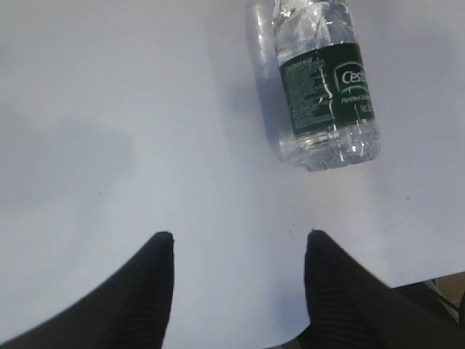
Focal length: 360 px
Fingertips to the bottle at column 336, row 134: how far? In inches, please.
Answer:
Around 6.0 inches
